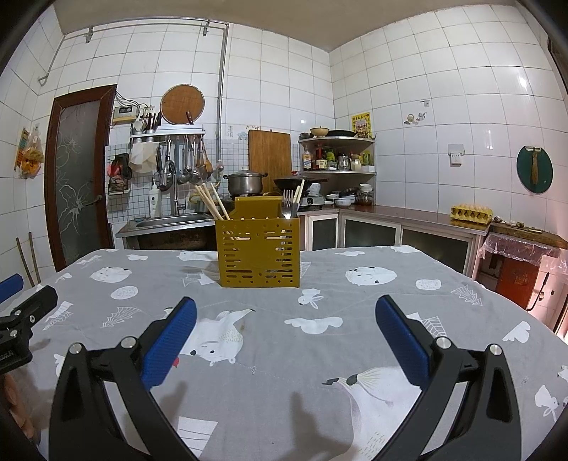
range to pixel (313, 399) ... 15.7 centimeters.
how much farther pixel (201, 288) is than pixel (314, 340) ... 13.6 centimeters.
direct distance pixel (201, 288)–pixel (313, 399) ... 29.4 centimeters.
pixel (416, 275) depth from viewpoint ... 40.7 centimeters.
pixel (318, 201) observed depth ... 162.7 centimeters.
closer one (pixel (326, 187), pixel (424, 215)) ... Pixel (424, 215).
pixel (318, 201) ↔ pixel (424, 215) distance ... 79.6 centimeters.
